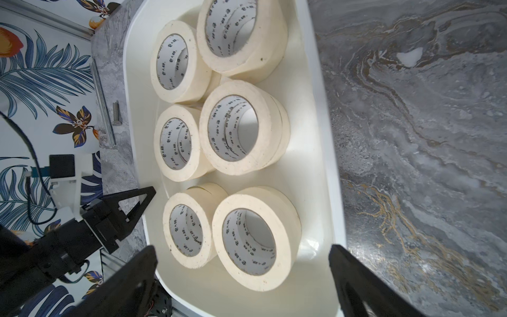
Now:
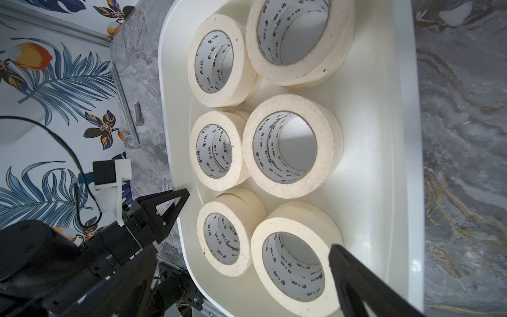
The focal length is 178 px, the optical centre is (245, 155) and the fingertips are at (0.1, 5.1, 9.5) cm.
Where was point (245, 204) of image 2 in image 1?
[209, 193]
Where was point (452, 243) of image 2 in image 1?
[402, 260]
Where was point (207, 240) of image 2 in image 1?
[173, 236]
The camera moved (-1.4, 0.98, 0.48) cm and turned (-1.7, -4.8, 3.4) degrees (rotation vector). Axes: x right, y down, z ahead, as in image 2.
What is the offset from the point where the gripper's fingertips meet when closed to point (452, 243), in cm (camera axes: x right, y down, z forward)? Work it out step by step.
In image 1: (402, 260)
Lens distortion: small
With the camera's turn undone = (402, 260) rotated by (1.7, 4.8, -3.4) degrees = (434, 251)
Disparity in x = 434 - 452 = -18 px
Pixels from centre = 434 - 245 = 189 px
Depth = (focal length * move right - pixels from centre * move ahead) / disparity = (178 * (-1.4) - 189 * 0.48) / (-18) = (-249.2 - 90.72) / (-18) = -339.92 / (-18) = 18.9 cm
Right of the camera ~ 22.1 cm
Down from the camera ~ 8.8 cm
From the fingertips = (right, down, depth) - fingertips = (22.1, 8.8, 18.9) - (0.1, 5.1, 9.5) = (22.0, 3.7, 9.4) cm
Is that point where the fingertips would close? no
